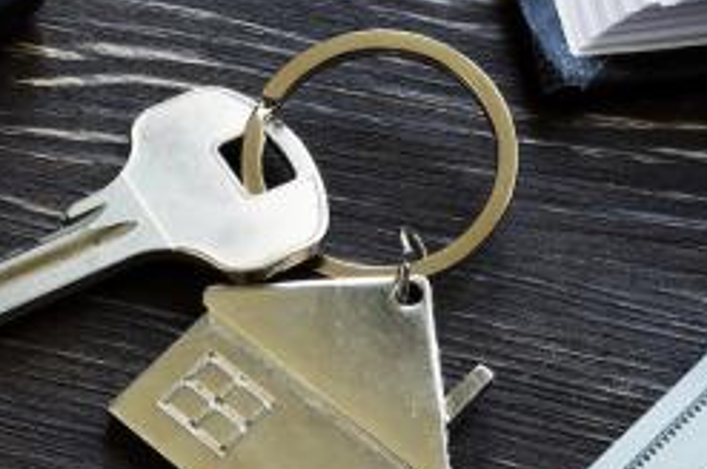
How much distance separates the camera from the silver key near (138, 227) (inches)?
13.5
Camera-to-house-shaped keychain near (304, 410) range (inches)?
13.1
Give me the range from the camera to the key blade near (10, 287). (Unit: inches)
13.3
